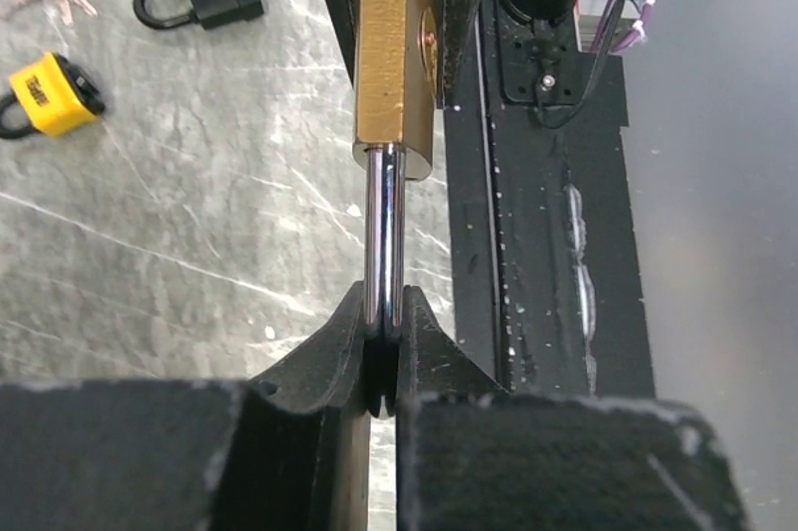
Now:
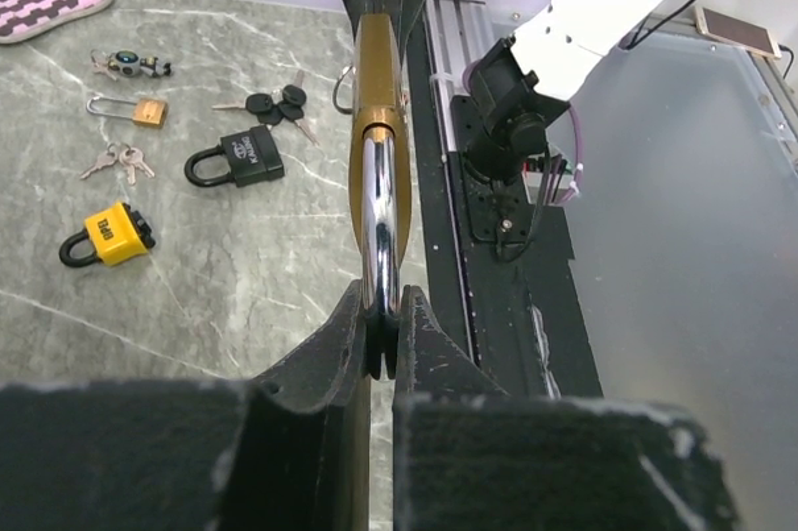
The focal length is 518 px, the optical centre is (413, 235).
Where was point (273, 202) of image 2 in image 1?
[252, 49]
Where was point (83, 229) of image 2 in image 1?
[10, 91]
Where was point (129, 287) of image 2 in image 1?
[82, 163]
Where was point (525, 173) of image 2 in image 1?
[577, 7]
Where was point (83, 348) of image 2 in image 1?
[38, 237]
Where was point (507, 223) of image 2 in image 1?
[548, 79]
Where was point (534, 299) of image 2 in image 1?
[574, 177]
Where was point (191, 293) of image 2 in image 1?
[158, 169]
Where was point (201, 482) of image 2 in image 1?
on the gripper
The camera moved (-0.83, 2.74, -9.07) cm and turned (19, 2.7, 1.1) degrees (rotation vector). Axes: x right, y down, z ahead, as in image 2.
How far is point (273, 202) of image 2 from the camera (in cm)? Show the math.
Match in image 1: (252, 49)
Lens distortion: small
Corrected for the turn = (252, 49) rotated by (-19, -2.7, -1.1) degrees = (233, 230)
Parallax in x = 233 - 273 = -40 px
Pixels from centre = 233 - 413 = -180 px
Depth = (focal length * move right - pixels from centre * move ahead) / parallax = (518 * (-0.83) - (-180) * (-9.07)) / (-40) = (-429.94 - 1632.6) / (-40) = -2062.54 / (-40) = 51.6 cm
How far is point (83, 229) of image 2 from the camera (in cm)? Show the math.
Match in image 1: (10, 91)
Lens distortion: small
Corrected for the turn = (10, 91) rotated by (-19, -2.7, -1.1) degrees = (-17, 272)
Parallax in x = -17 - 83 = -100 px
Pixels from centre = -17 - 413 = -430 px
Depth = (focal length * move right - pixels from centre * move ahead) / parallax = (518 * (-0.83) - (-430) * (-9.07)) / (-100) = (-429.94 - 3900.1) / (-100) = -4330.04 / (-100) = 43.3 cm
